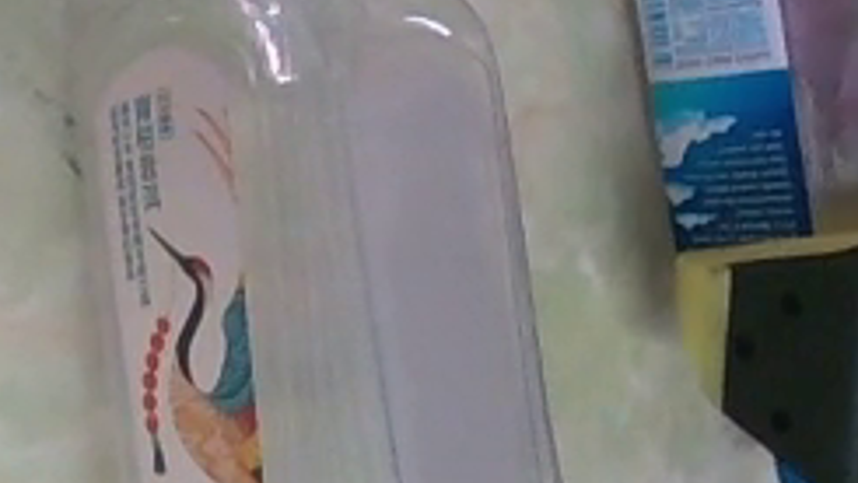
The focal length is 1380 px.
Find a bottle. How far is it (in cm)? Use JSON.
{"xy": [313, 267], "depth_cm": 19.8}
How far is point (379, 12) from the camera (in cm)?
22.0
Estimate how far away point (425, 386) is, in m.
0.201
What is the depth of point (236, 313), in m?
0.199
